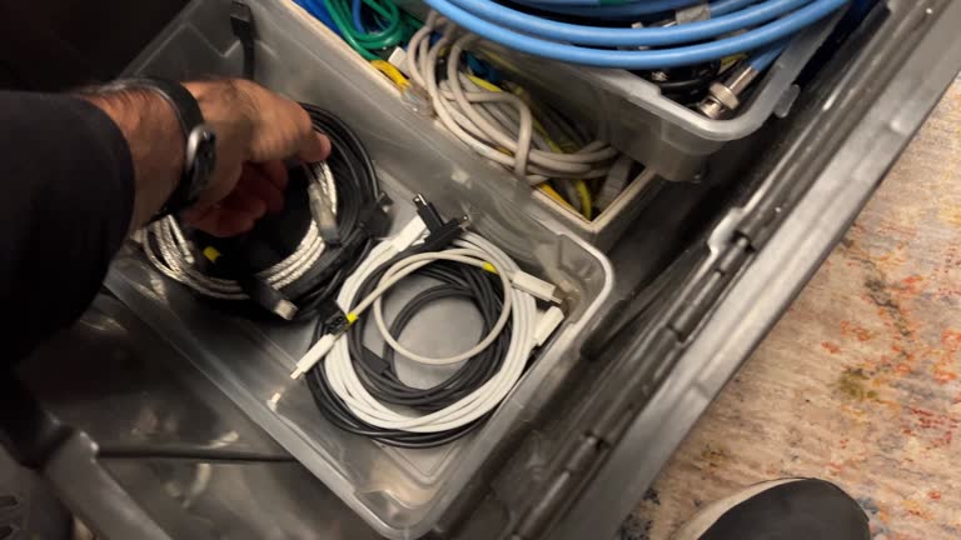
The cable coil bundle near <482, 368> — how wide is it in reality (inches)?
Roughly 7.6 inches.
What's the span of the metal cable connector near <727, 93> along its longest direction (inches)?
Roughly 1.7 inches.
Check the length of the wristwatch. Use inches.
Roughly 2.9 inches.
